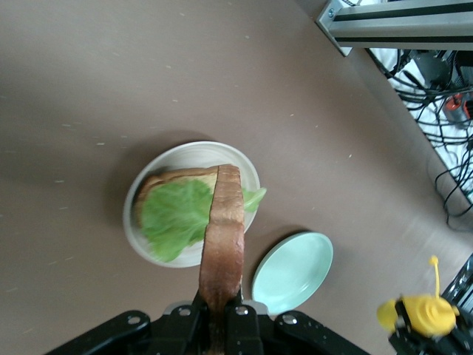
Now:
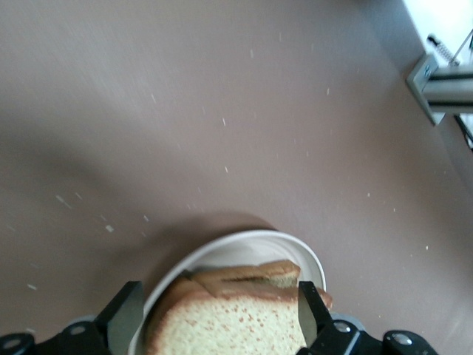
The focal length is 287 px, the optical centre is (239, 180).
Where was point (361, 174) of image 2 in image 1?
[284, 99]
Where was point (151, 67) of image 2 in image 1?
[110, 31]
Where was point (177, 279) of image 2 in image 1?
[150, 176]
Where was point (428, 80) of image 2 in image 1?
[333, 20]
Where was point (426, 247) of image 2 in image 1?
[350, 155]
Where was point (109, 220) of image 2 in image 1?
[98, 138]
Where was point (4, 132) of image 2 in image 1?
[24, 83]
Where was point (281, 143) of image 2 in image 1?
[214, 79]
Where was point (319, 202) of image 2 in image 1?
[250, 121]
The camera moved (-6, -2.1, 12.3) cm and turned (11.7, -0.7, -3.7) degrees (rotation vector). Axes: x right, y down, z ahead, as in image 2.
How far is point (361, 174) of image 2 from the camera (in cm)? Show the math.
Match in image 1: (284, 99)
Lens distortion: small
Corrected for the turn = (284, 99) rotated by (-11.7, 0.7, 3.7) degrees = (289, 163)
Shift in x = 289 - 361 = -72 px
Pixels from centre = 289 - 239 = 50 px
Depth = (focal length * move right - pixels from centre * move ahead) / shift = (287 * (-6) - 50 * 12.3) / (-72) = (-1722 - 615) / (-72) = -2337 / (-72) = 32.5 cm
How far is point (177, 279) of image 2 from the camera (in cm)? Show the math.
Match in image 1: (150, 176)
Lens distortion: small
Corrected for the turn = (150, 176) rotated by (-11.7, 0.7, 3.7) degrees = (151, 229)
Shift in y = 229 - 279 = -50 px
Pixels from centre = 229 - 180 = 49 px
Depth = (focal length * move down - pixels from centre * move ahead) / shift = (287 * (-2.1) - 49 * 12.3) / (-50) = (-602.7 - 602.7) / (-50) = -1205.4 / (-50) = 24.1 cm
